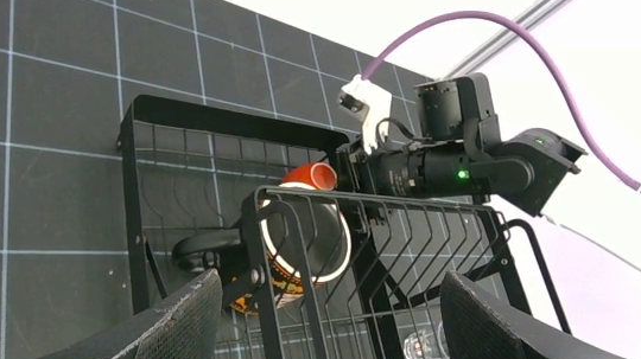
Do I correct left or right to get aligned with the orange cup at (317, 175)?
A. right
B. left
B.
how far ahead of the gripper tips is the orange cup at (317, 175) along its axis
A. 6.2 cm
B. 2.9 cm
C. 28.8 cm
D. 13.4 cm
C.
